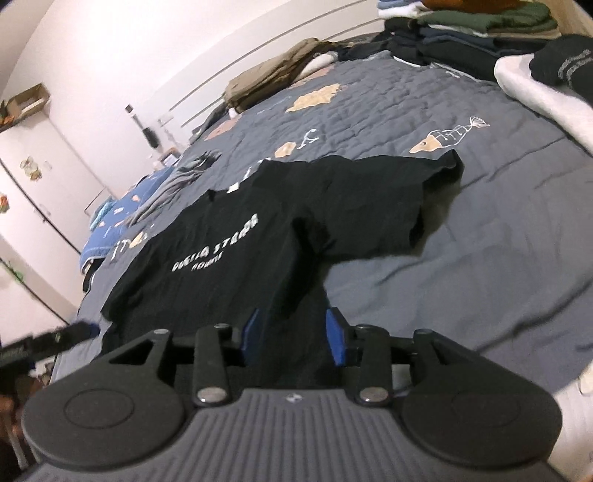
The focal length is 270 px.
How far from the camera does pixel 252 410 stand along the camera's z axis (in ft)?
0.172

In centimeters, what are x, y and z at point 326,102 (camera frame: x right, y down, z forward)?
(9.8, -43.8, 74.2)

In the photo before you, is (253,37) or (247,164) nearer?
(247,164)

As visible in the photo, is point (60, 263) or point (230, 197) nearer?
point (230, 197)

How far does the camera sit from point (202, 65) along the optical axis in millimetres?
1498

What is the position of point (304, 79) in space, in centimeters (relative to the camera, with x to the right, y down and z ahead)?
(5.9, -89.9, 127.1)

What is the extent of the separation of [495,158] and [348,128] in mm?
334

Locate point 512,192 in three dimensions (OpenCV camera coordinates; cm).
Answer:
(22.4, -5.7, 21.2)

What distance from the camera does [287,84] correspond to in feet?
4.298

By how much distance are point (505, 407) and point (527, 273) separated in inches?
7.34

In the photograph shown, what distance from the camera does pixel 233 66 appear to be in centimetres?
150.9

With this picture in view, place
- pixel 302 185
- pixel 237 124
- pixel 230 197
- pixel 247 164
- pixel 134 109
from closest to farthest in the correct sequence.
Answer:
pixel 302 185 < pixel 230 197 < pixel 247 164 < pixel 237 124 < pixel 134 109

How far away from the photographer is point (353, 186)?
33.6 cm

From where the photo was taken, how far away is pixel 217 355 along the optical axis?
76 millimetres

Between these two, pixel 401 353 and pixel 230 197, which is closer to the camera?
pixel 401 353

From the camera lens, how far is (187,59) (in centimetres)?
149.6

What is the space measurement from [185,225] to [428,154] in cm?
49.6

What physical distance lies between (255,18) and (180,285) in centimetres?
176.2

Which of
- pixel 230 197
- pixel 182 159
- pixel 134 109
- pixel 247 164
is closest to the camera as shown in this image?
pixel 230 197

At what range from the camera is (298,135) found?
25.23 inches

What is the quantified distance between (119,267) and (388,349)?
2.831ft

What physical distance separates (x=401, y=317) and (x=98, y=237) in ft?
4.278

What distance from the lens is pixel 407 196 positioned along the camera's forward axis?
0.253 m
